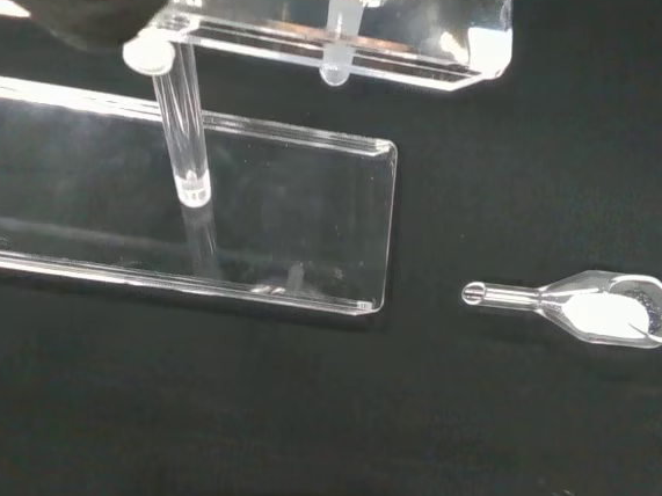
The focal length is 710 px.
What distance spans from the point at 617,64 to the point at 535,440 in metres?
0.230

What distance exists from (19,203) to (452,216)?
8.45 inches

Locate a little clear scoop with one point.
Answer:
(596,311)

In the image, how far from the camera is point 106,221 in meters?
0.347

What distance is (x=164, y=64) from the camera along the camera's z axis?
209 millimetres

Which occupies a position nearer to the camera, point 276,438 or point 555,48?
point 276,438

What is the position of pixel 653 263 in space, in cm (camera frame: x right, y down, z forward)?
(17.0, 0.8, 37.3)

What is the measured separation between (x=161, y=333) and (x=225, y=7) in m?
0.188

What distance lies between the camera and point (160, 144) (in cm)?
36.5

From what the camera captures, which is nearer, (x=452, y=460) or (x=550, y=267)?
(x=452, y=460)

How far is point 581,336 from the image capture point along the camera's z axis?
35.2cm

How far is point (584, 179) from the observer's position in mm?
387

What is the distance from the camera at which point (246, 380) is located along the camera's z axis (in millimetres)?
328

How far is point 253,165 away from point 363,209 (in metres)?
0.061

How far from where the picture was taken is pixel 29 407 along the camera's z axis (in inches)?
12.35

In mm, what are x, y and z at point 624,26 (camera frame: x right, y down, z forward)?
(179, -136, 430)

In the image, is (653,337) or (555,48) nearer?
(653,337)

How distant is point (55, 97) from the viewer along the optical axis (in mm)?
369
